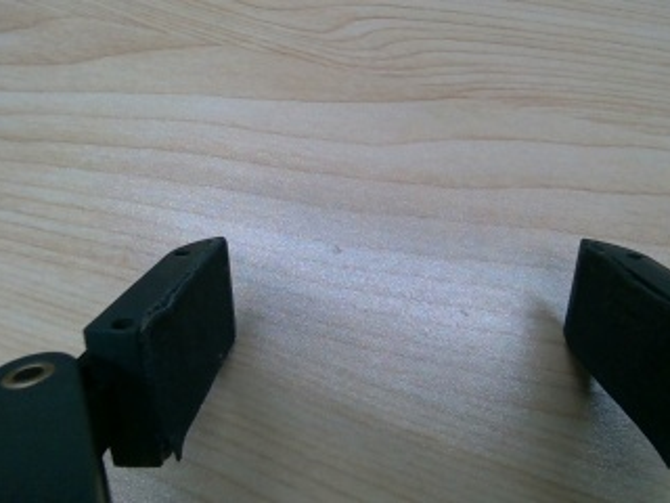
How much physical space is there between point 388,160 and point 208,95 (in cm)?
5.9

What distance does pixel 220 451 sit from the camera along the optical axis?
0.092m

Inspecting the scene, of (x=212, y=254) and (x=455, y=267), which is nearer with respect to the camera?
(x=212, y=254)

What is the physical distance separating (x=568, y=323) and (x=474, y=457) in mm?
36

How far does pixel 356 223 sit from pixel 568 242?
53mm

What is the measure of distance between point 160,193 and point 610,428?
4.69 inches

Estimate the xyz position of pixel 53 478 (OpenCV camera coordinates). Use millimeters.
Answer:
(-26, 21, 44)

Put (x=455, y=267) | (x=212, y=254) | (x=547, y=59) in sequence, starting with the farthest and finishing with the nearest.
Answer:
(x=547, y=59) → (x=455, y=267) → (x=212, y=254)

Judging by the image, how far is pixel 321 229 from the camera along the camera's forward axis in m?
0.115

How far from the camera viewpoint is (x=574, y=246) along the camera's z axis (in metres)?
0.109

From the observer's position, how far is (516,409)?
0.092 m

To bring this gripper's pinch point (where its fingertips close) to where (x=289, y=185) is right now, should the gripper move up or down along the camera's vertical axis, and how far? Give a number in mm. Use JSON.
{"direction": "up", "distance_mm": 24}

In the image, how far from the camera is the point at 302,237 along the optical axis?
4.49 inches

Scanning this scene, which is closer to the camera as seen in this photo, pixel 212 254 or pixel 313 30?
pixel 212 254

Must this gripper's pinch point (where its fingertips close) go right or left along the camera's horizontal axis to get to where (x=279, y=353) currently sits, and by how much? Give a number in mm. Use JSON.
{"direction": "left", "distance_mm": 28}

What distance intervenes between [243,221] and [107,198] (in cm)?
3.7

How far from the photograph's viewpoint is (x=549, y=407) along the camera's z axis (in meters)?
0.092

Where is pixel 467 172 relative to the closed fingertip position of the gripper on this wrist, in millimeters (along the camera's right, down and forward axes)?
(20, -28, 9)

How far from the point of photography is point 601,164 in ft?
0.393

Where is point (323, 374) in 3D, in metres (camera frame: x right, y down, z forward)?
(-0.002, 0.026, 0.098)

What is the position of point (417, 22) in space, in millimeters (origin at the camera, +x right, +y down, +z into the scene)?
(28, -77, 151)

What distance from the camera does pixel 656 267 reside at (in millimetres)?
73

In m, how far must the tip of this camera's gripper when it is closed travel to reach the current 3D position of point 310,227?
0.025

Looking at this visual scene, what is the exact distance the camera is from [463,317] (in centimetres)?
10.2

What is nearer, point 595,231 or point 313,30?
point 595,231

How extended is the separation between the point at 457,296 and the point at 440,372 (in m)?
0.018

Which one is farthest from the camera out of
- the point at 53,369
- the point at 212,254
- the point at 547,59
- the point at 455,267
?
the point at 547,59
